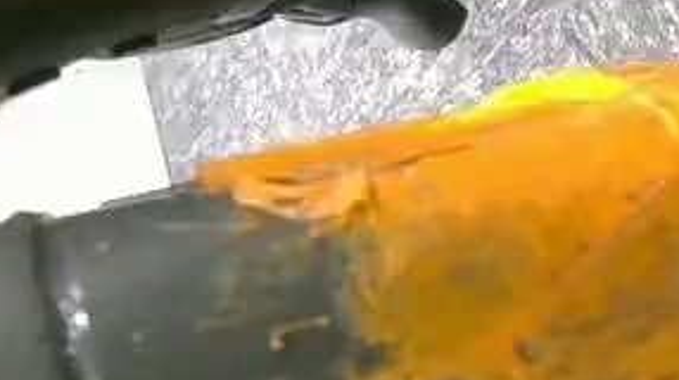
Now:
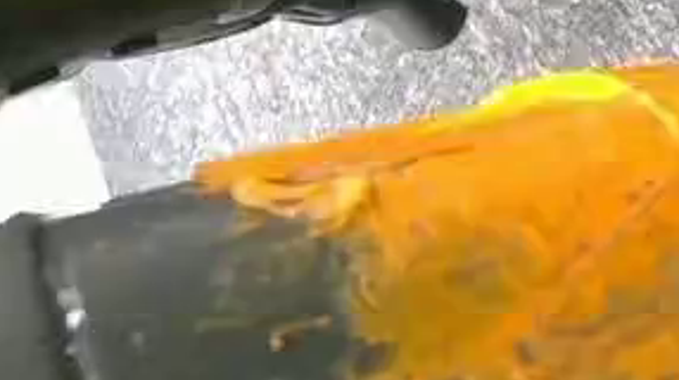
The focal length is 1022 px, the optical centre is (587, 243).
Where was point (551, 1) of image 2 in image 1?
out of view
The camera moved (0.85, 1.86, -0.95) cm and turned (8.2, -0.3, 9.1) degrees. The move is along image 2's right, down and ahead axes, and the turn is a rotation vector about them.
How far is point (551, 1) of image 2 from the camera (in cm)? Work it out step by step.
Same point in image 1: out of view, so can't triangulate
Depth ≈ 66.7 cm
